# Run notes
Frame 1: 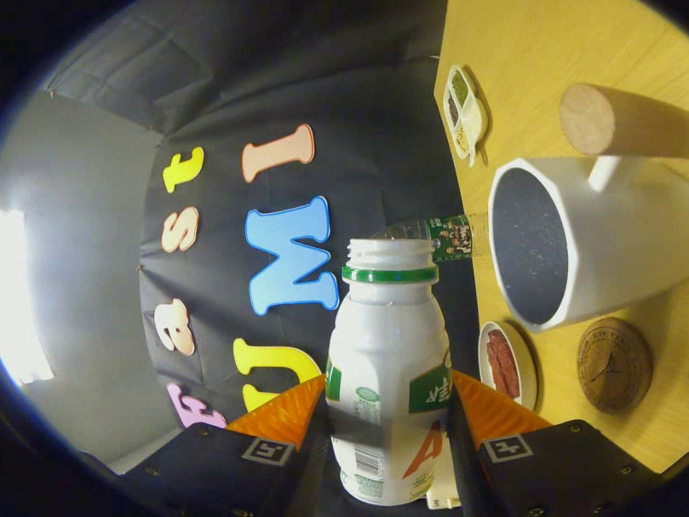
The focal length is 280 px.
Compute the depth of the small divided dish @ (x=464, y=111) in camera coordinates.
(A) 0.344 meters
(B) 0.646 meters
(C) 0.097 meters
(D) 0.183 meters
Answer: A
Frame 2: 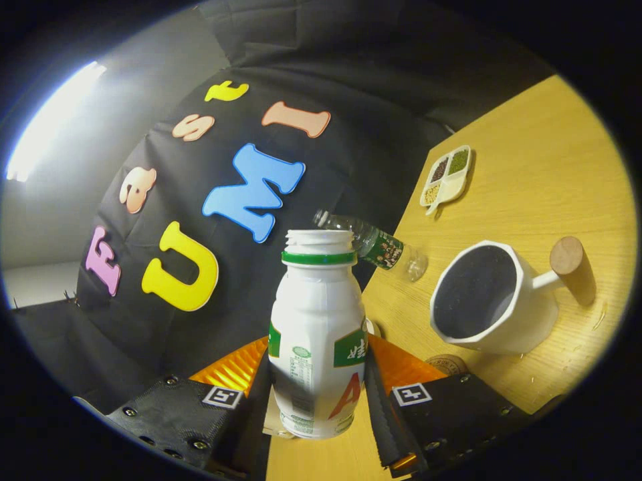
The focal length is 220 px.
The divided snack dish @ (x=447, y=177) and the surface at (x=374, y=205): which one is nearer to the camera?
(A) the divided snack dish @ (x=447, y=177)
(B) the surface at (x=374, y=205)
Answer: A
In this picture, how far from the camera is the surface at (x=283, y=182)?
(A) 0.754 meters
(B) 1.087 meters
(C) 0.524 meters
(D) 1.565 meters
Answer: A
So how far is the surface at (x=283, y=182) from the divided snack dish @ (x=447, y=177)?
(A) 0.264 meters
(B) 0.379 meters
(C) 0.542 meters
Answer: C
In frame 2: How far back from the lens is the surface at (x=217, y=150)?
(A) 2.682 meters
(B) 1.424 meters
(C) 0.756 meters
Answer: C
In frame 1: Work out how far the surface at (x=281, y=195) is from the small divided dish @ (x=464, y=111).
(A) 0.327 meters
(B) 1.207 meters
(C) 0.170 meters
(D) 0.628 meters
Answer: D
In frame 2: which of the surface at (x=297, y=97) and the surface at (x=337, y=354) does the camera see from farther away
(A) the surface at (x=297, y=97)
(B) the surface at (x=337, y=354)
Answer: A
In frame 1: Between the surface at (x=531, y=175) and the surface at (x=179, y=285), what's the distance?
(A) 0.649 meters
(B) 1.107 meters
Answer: B
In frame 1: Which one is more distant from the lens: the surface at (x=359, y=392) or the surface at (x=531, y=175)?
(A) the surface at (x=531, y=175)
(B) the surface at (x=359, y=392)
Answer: B
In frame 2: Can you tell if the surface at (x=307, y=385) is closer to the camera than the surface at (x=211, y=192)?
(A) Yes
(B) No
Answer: A
